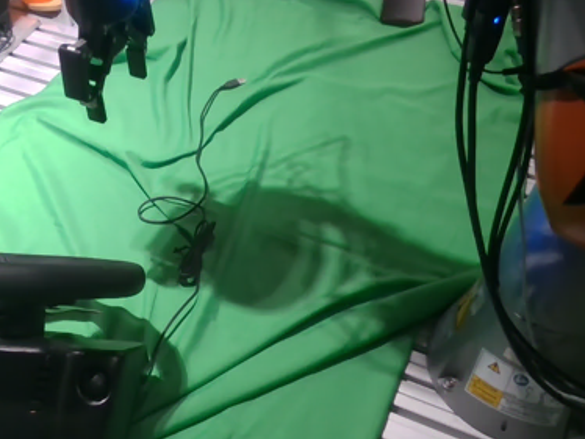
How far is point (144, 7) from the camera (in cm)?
80.4
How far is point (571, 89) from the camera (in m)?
0.486
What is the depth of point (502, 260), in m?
0.694
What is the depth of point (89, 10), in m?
0.716
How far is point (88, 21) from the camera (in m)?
0.726
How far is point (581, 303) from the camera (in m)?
0.649
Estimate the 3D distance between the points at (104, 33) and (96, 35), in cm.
1.4
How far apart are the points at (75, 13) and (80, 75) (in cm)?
6.2
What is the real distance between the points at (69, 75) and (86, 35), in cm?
4.5
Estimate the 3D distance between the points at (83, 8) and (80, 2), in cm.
0.7
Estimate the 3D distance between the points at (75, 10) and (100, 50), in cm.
4.9
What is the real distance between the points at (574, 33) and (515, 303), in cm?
28.4
